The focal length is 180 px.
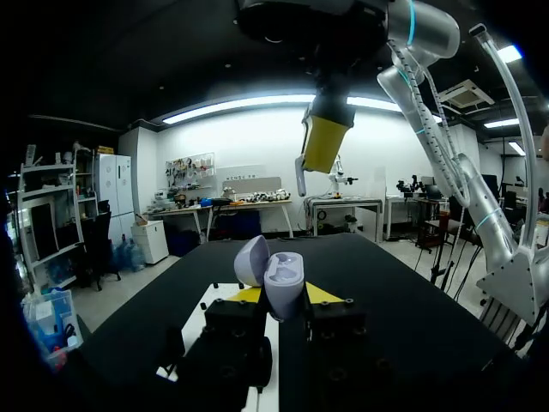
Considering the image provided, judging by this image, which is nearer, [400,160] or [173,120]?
[173,120]

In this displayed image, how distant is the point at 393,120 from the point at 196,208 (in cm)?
412.0

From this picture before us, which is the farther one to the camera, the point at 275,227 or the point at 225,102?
the point at 275,227

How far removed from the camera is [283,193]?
9.406 ft

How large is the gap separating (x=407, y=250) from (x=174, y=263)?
282.7 centimetres

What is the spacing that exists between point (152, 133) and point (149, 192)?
1.348 m

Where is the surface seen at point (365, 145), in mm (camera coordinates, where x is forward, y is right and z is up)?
(3014, 1485, 1335)

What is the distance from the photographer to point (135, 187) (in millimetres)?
2524

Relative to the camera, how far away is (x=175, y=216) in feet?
9.901

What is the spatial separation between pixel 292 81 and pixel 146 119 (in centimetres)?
297.4

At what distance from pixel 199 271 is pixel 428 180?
13.842 ft

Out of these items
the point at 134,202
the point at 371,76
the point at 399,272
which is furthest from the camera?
the point at 134,202

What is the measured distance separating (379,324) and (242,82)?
3.409 meters

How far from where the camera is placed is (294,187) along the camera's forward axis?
3133mm

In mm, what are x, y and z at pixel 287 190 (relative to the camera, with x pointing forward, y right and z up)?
(3136, 9, 437)

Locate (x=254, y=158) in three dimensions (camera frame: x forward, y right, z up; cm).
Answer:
(309.2, -58.9, 103.3)

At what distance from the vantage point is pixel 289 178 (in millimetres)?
3122

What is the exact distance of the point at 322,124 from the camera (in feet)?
0.317

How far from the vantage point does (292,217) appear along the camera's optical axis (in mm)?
3204

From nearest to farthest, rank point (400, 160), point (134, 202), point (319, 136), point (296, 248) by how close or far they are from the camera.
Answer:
point (319, 136)
point (296, 248)
point (134, 202)
point (400, 160)

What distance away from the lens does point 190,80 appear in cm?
227.6

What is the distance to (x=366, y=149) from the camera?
3.022 m

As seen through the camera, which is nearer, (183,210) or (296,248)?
(296,248)
